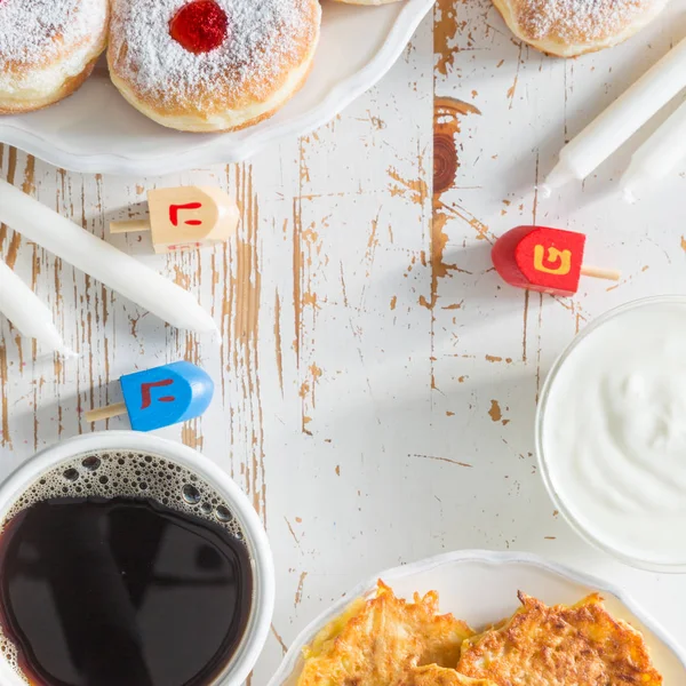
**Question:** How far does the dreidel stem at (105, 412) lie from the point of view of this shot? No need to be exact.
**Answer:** 505 mm

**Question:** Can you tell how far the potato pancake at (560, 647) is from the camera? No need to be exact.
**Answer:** 492 mm

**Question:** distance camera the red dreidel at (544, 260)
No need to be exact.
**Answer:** 504 mm

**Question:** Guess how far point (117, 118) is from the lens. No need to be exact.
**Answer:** 491 mm

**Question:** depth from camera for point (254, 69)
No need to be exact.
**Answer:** 470 mm

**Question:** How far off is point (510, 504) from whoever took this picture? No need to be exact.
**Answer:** 528 mm

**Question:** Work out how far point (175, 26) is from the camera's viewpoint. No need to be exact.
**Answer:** 472 mm

